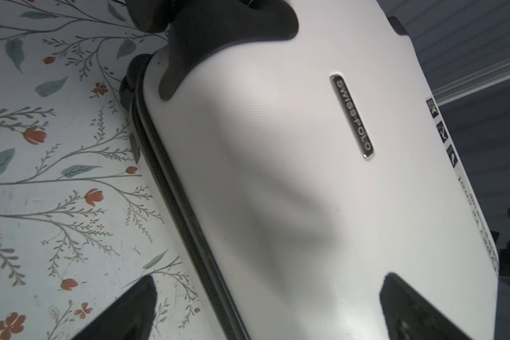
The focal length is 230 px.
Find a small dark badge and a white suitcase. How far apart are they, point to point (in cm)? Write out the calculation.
Small dark badge: pixel (337, 80), depth ≈ 16.3 cm
White suitcase: pixel (296, 145), depth ≈ 13.0 cm
Offset across the image ≈ 5.5 cm
Depth offset = 16.3 − 13.0 = 3.3 cm
Total distance = √(offset across the image² + depth offset²) = √(5.5² + 3.3²) = 6.4 cm
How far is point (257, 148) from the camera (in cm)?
12.3
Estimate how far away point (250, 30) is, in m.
0.131
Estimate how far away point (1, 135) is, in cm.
20.5
